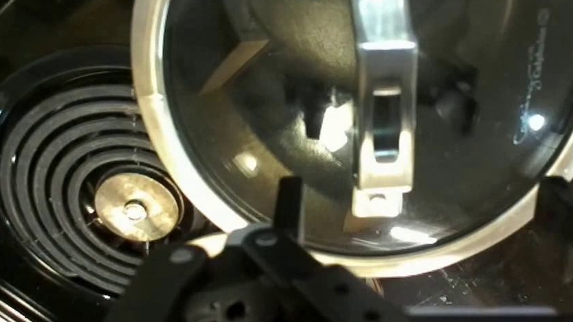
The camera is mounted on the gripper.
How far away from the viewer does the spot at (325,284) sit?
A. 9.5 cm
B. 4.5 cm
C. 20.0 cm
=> A
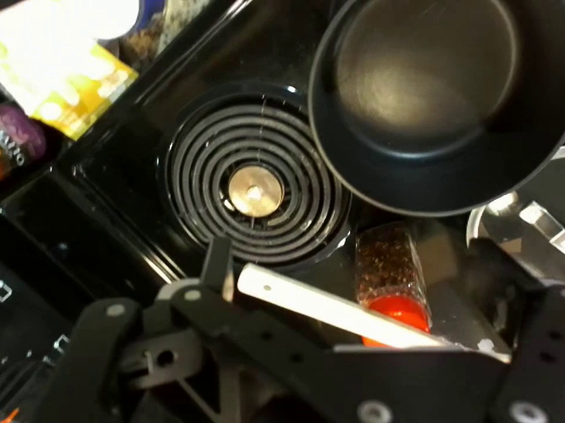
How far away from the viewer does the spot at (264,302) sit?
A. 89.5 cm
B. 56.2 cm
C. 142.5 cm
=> B
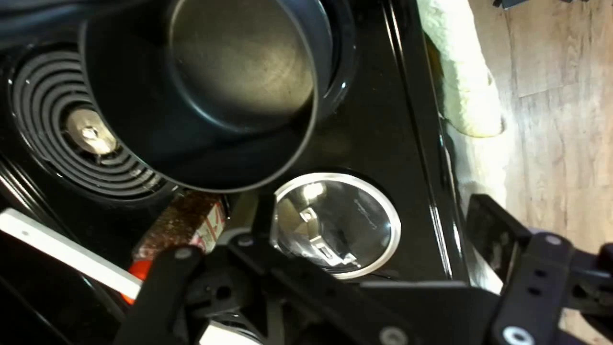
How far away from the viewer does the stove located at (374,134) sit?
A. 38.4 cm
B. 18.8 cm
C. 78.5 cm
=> A
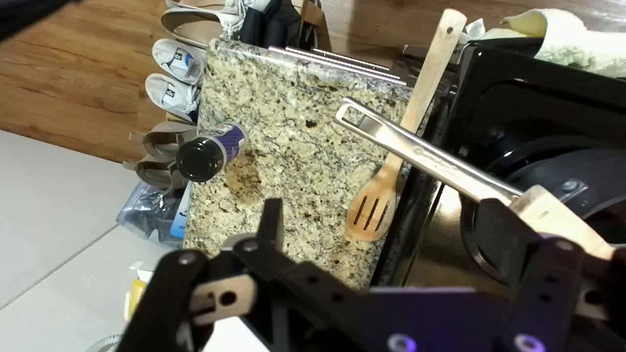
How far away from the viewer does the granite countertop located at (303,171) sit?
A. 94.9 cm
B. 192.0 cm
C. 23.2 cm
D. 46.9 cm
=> D
